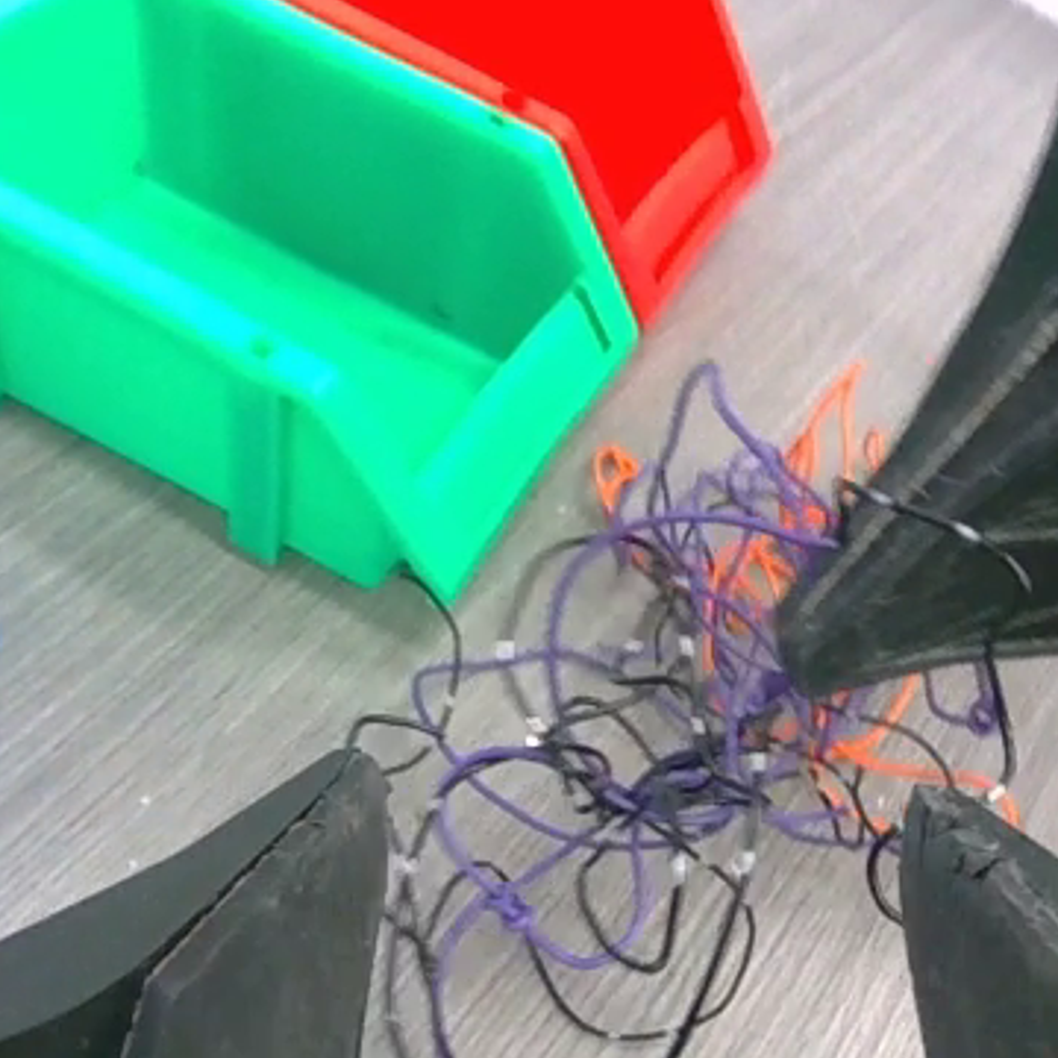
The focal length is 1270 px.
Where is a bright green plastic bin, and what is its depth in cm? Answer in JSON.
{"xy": [248, 248], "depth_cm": 40.5}
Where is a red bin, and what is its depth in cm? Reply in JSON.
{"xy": [577, 30], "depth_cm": 44.6}
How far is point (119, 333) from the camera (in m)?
0.30
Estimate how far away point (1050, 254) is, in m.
0.19
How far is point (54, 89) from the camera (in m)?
0.35
